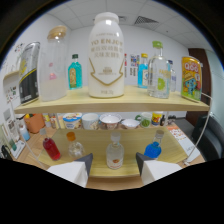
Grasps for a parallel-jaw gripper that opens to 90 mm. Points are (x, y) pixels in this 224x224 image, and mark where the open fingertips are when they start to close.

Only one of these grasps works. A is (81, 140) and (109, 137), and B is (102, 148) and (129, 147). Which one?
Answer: B

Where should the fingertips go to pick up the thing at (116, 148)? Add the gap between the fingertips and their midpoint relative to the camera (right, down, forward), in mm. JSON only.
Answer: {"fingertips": [[100, 144], [129, 150]], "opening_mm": 59, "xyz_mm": [5, 69, 161]}

